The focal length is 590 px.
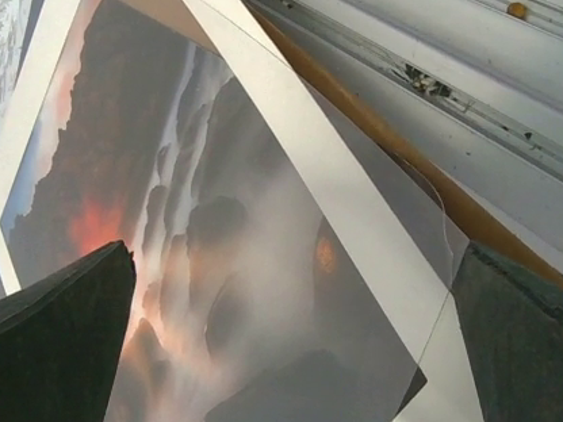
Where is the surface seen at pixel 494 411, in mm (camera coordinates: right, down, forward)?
(43, 40, 118)

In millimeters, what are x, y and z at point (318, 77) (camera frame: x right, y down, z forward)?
(15, -52, 227)

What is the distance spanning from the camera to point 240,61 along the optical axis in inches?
9.70

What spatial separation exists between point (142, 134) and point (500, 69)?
0.179 meters

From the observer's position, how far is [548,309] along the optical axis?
3.69 inches

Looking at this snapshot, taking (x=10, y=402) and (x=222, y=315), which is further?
(x=222, y=315)

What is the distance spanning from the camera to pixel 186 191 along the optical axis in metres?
0.278

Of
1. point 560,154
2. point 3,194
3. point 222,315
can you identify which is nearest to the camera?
point 560,154

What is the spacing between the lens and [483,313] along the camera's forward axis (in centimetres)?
12.3

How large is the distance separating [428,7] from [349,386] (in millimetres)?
157

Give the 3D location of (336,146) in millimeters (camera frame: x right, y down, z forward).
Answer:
(20, -23, 209)

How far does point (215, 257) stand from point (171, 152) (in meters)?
0.060

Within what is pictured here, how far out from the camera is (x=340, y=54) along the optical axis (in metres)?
0.244

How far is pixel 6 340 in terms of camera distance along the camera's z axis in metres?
0.087

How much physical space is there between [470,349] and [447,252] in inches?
2.10

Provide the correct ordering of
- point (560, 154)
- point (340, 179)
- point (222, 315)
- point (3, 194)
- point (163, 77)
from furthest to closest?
1. point (3, 194)
2. point (163, 77)
3. point (222, 315)
4. point (340, 179)
5. point (560, 154)

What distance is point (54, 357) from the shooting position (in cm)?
10.2

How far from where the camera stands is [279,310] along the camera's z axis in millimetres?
234

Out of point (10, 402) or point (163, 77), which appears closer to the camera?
point (10, 402)

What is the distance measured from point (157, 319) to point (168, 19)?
5.89 inches

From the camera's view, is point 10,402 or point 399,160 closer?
point 10,402

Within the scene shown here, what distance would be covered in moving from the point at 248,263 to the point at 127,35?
5.98 inches

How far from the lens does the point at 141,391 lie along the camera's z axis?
0.311 meters
